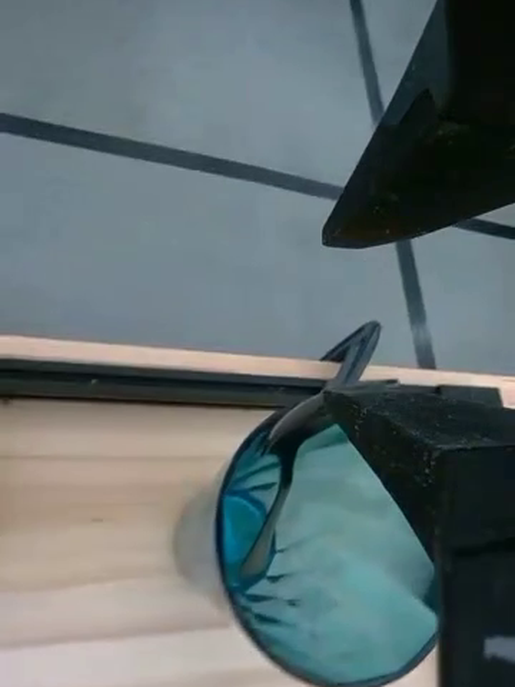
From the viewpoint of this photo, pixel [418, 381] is 14.7 inches away.
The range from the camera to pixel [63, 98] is 51.8 inches.
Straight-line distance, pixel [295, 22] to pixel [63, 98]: 39.6 inches.
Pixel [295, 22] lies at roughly 71.0 inches from the camera.
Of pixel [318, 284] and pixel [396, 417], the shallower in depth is pixel [396, 417].
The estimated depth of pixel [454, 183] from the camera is 3.0 inches.
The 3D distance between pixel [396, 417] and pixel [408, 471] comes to 0.5 inches.
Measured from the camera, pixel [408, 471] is 2.6 inches away.
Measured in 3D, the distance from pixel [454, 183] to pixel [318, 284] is 49.5 inches.
